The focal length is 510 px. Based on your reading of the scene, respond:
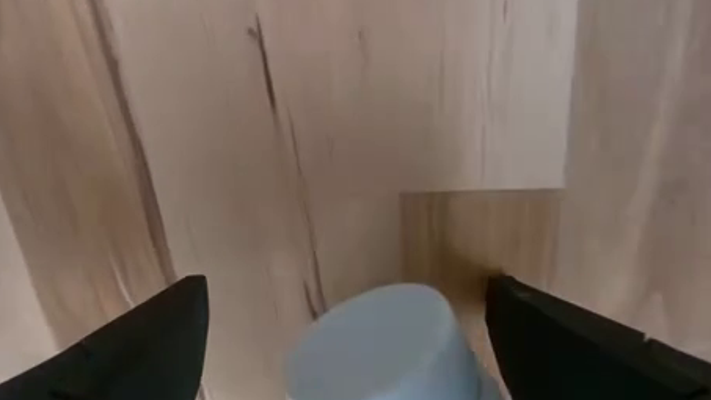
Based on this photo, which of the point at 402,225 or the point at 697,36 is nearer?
the point at 697,36

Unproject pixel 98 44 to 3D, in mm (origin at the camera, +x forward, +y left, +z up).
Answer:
(108, 57, 34)

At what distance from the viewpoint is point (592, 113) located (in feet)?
0.33

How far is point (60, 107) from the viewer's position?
115mm

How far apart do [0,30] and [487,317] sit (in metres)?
0.12

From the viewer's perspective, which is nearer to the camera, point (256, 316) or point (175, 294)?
point (175, 294)

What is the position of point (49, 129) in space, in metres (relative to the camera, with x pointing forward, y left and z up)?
(0.117, 0.074, 0.017)

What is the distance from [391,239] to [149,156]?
0.196ft

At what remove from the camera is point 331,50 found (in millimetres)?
103

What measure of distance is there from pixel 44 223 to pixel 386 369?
9.8cm

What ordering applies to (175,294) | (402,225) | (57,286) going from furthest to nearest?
1. (57,286)
2. (402,225)
3. (175,294)

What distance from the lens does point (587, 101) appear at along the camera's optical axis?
0.10 meters

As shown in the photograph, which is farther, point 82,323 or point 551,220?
point 82,323

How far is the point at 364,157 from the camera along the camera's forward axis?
110 mm

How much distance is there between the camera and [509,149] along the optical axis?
0.347 feet

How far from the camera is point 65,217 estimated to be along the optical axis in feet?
0.41

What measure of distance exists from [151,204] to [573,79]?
96 mm

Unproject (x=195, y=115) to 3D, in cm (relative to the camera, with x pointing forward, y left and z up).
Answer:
(11.1, 3.6, 1.9)

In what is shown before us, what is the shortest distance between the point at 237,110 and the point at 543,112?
0.06 metres

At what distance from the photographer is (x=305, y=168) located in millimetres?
113

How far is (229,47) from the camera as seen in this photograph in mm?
105

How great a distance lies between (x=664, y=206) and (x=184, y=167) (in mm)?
102

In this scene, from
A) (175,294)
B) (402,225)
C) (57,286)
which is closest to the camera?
(175,294)
